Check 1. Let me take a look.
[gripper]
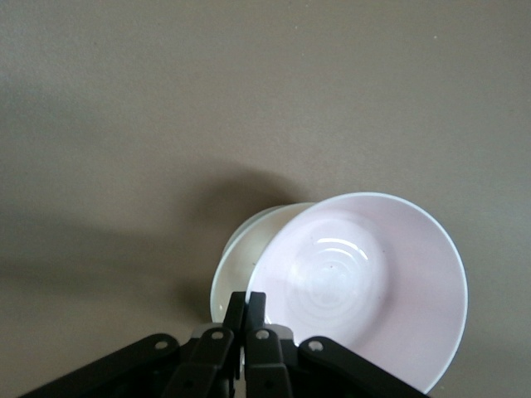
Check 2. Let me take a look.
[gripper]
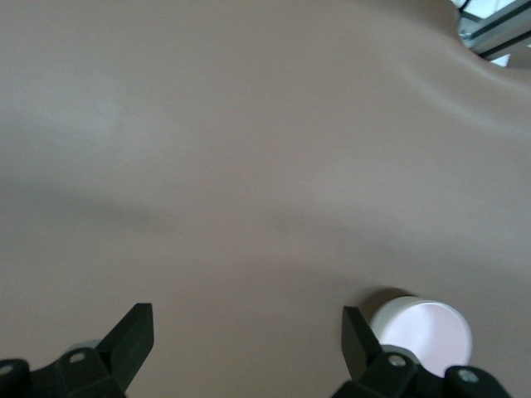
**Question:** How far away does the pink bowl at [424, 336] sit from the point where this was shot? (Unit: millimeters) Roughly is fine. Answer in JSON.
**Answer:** {"result_mm": 426}

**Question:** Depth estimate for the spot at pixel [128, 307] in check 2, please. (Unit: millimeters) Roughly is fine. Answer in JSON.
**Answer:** {"result_mm": 396}

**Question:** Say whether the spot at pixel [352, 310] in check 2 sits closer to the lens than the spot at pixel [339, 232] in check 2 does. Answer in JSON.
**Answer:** {"result": true}

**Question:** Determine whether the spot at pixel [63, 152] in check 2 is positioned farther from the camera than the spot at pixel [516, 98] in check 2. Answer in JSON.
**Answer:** {"result": false}

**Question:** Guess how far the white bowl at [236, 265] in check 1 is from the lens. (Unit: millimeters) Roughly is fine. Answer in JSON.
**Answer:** {"result_mm": 203}

